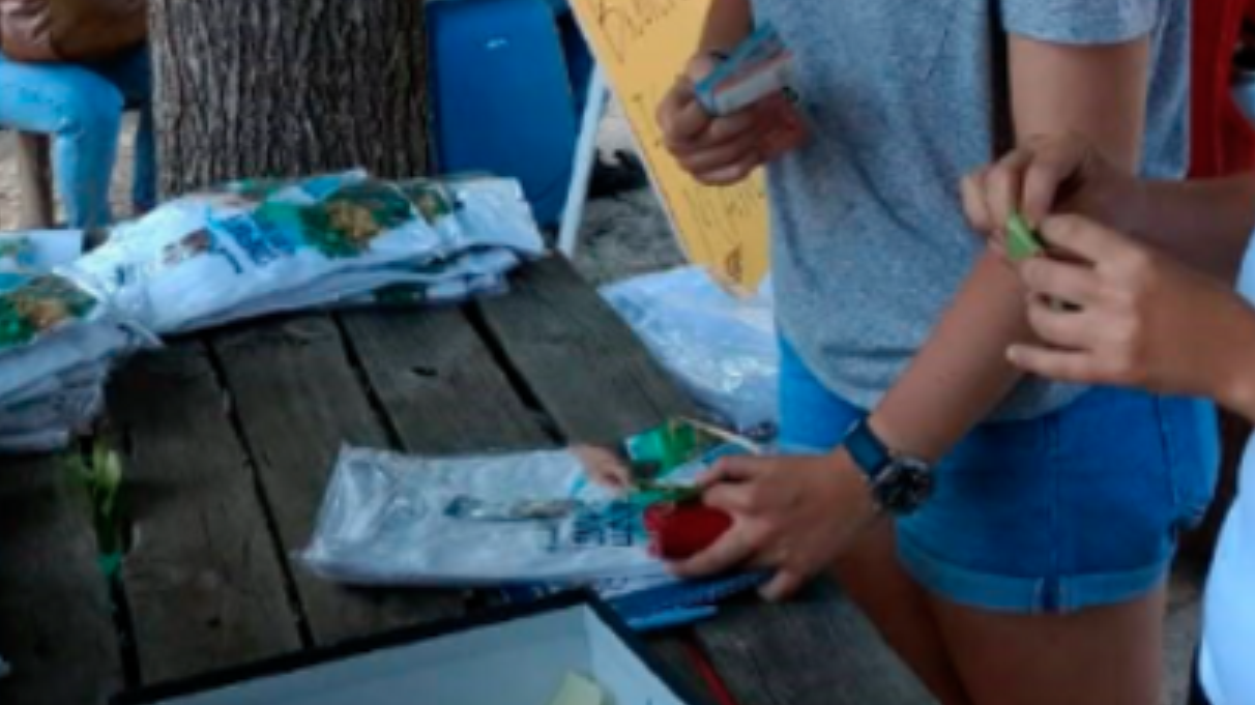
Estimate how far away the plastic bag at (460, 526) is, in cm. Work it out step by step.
Edges: (300, 561), (665, 563)
Physical span: about 29.8 cm
Span in pixels = sqrt((665 - 300)^2 + (563 - 561)^2) = 365 px
Focal length: about 2430 px
Depth = focal length * physical span / span in pixels = 2430 * 29.8 / 365 = 198.4 cm
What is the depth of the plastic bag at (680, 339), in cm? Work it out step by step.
Edges: (621, 279), (771, 436)
Physical span: about 30.8 cm
Span in pixels = sqrt((771 - 621)^2 + (436 - 279)^2) = 217 px
Depth = focal length * physical span / span in pixels = 2430 * 30.8 / 217 = 344.9 cm
